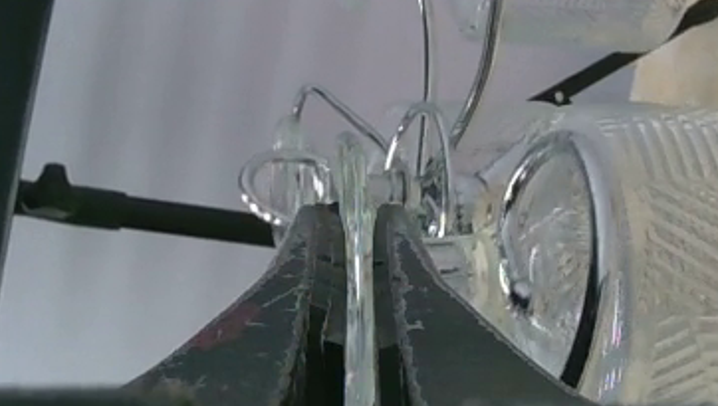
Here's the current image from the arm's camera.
- lens-to-surface at (20,147) distance: 410 mm
- the surface at (110,18) distance from lens: 644 mm
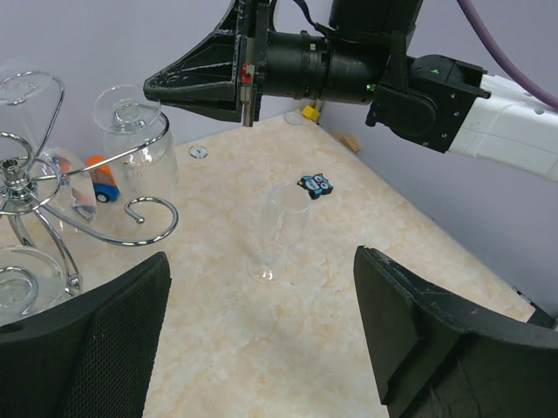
- lens-to-surface at (395,274) distance: 114 mm
- the surface at (414,285) distance from lens: 105 mm
